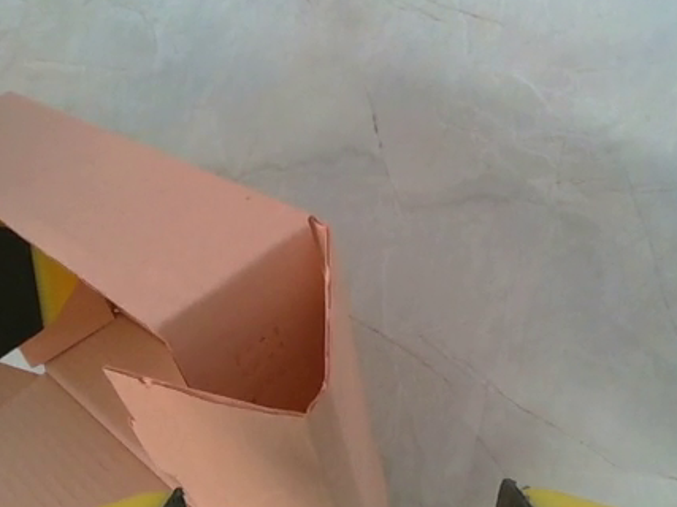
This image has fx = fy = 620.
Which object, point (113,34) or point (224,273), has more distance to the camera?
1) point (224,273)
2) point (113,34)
2
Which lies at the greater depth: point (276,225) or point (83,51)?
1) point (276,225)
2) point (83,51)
2
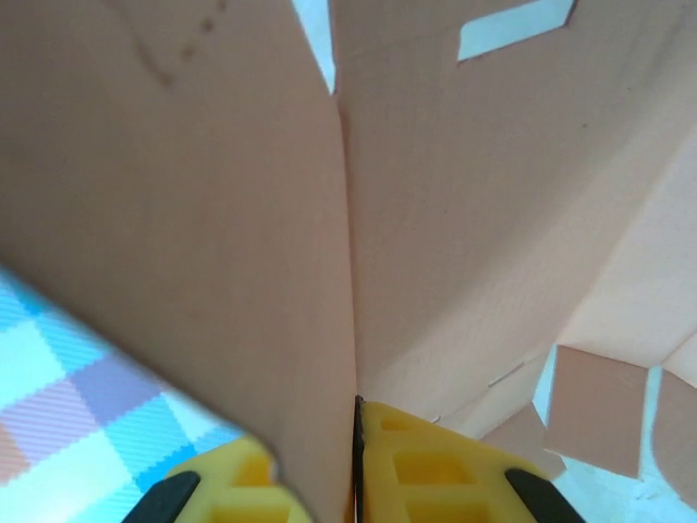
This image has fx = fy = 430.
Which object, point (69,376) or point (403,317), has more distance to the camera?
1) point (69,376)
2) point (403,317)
1
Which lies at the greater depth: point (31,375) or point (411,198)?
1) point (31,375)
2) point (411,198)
1
